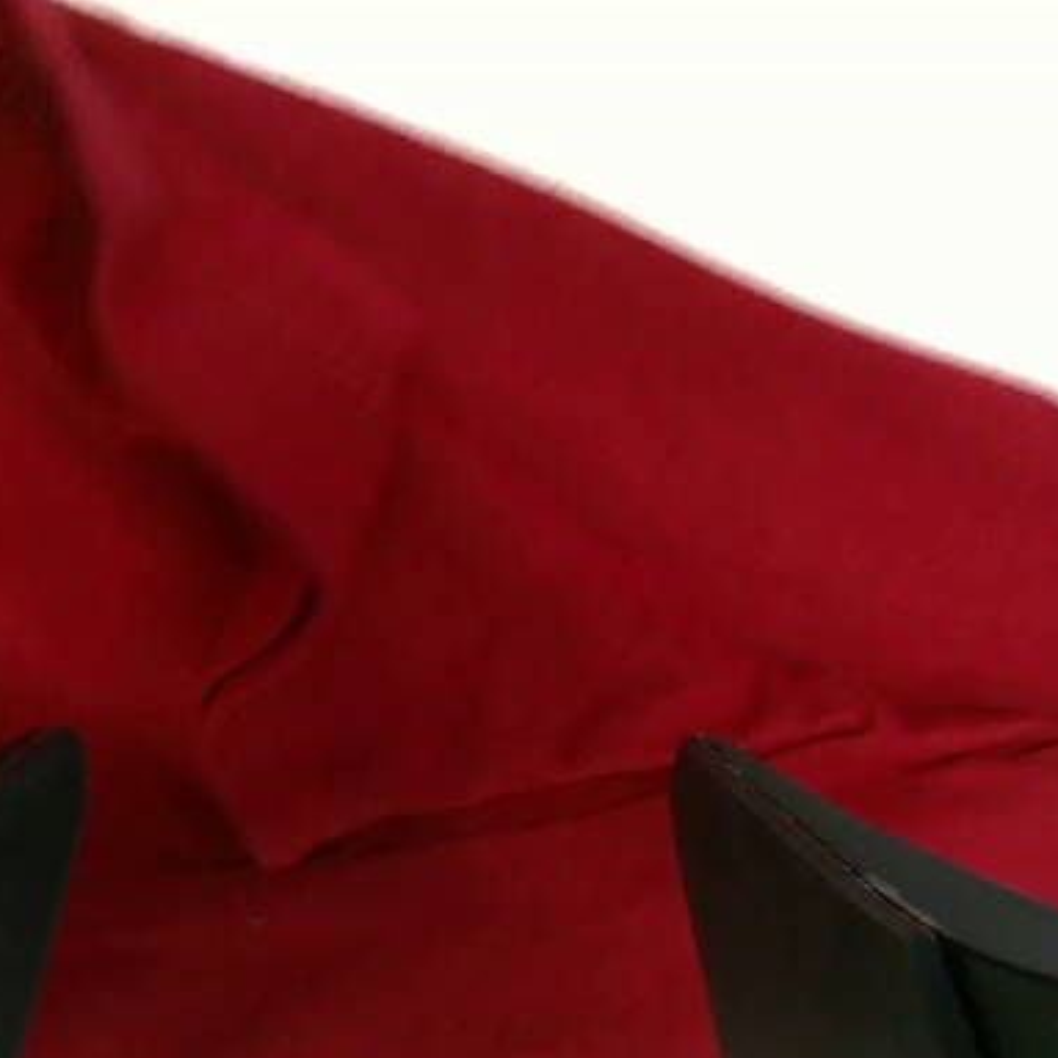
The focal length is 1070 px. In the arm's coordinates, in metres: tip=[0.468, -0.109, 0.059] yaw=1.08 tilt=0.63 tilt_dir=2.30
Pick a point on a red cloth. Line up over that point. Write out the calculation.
Red cloth: at (20, 368)
Where the gripper would land: (356, 722)
Gap right in the image ≈ -0.044 m
Gap up in the image ≈ 0.051 m
Image right, in the arm's axes = (cos(yaw), sin(yaw)) = (cos(1.08), sin(1.08)) = (0.471, 0.882)
Image up, in the arm's axes = (-sin(yaw), cos(yaw)) = (-0.882, 0.471)
Move = gap right × image right + gap up × image up = -0.044 × (0.471, 0.882) + 0.051 × (-0.882, 0.471) = (-0.066, -0.015) m
Goal = tip + move = (0.468, -0.109) + (-0.066, -0.015) = (0.402, -0.124) m
Length of the move = √((-0.066)² + (-0.015)²) = 0.068 m
Lined up before the move (within 0.02 m)? 0.068 ≥ 0.02, so no
